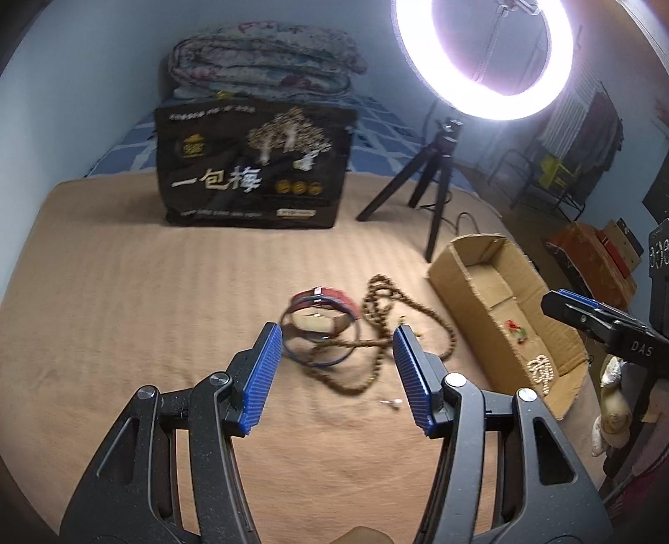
pixel of the cardboard box: (468, 288)
small pearl earring visible: 1
black tripod (x, y): (444, 173)
folded quilt pixel: (263, 62)
